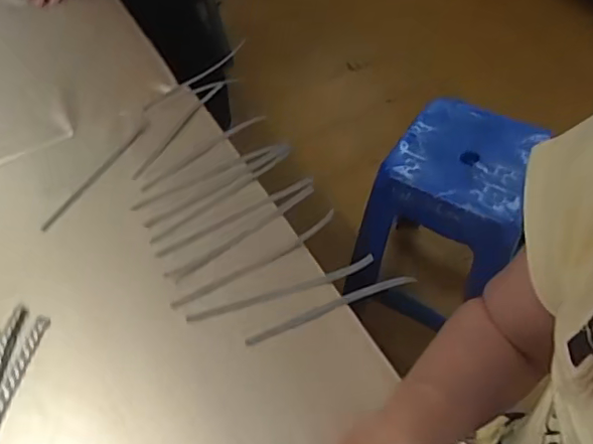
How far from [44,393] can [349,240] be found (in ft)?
4.107

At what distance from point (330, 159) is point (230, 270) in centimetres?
113.6

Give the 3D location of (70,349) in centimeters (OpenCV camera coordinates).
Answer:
(-21.0, 11.9, 52.0)

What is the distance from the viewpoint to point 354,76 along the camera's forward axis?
187.7cm

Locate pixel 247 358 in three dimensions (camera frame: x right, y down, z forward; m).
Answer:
(-0.045, 0.123, 0.511)

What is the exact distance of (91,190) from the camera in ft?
2.074

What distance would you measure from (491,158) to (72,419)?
0.793 metres

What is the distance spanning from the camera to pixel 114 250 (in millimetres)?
581

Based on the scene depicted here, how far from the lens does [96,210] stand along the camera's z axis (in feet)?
1.999

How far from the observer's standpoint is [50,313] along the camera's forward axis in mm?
543

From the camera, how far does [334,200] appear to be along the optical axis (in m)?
1.683

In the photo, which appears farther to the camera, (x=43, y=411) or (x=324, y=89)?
(x=324, y=89)

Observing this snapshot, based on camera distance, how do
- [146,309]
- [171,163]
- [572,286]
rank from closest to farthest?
1. [572,286]
2. [146,309]
3. [171,163]

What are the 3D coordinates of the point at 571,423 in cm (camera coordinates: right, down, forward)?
(13.1, 9.6, 27.8)

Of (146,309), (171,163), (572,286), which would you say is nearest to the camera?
(572,286)

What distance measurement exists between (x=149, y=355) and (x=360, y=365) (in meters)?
0.191

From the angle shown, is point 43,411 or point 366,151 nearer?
point 43,411

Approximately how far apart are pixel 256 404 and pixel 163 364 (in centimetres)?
9.0

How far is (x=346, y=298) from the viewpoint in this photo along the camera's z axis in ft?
1.776

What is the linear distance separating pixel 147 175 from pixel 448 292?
37.99 inches

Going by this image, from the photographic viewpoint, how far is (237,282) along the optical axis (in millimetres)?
558

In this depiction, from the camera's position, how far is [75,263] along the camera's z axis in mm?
571

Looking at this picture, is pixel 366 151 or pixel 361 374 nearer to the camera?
pixel 361 374
